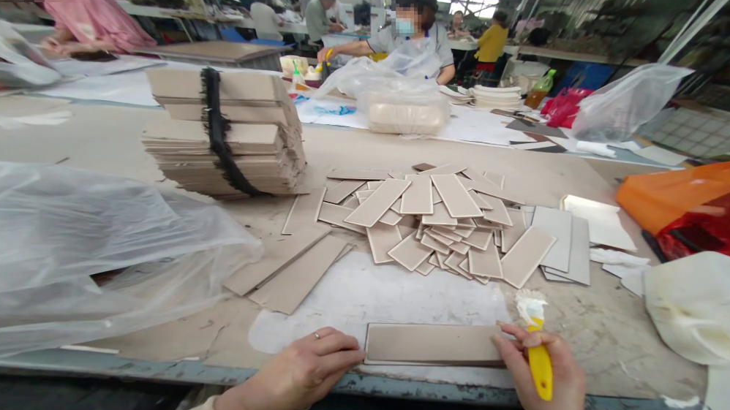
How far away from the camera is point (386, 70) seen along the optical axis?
105.2 cm

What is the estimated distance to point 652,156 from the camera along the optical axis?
0.809 m

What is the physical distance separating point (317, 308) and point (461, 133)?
94.8 cm

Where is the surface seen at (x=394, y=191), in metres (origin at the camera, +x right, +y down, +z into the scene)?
(0.064, -0.035, 0.482)

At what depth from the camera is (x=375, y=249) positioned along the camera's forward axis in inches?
15.77

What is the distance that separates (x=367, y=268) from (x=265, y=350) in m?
0.197

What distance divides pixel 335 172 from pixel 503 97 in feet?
3.794

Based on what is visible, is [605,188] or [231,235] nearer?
[231,235]

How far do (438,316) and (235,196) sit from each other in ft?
1.720

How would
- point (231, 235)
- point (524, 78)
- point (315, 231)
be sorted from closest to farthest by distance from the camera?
point (231, 235) → point (315, 231) → point (524, 78)

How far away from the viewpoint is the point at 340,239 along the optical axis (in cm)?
43.9

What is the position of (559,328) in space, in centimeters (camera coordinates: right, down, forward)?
(30.7, 25.9, 28.8)

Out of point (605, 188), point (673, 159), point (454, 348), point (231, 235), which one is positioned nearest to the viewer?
point (454, 348)

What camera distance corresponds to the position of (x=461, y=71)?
4008 mm

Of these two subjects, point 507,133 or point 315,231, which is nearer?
point 315,231

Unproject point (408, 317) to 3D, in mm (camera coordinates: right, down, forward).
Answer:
(65, 228, 313)

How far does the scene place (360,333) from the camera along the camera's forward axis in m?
0.297

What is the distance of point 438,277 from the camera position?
370 mm

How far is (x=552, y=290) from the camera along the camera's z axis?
34.1cm

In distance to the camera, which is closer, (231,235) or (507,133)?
(231,235)

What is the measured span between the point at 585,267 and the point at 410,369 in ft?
1.339

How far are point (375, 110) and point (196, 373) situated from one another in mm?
910

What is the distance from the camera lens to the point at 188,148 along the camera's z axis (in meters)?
0.405
